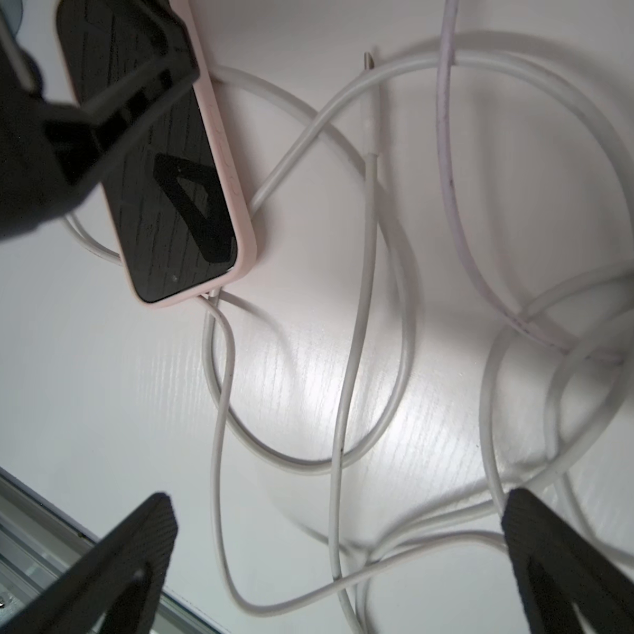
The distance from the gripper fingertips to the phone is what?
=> 6.0 inches.
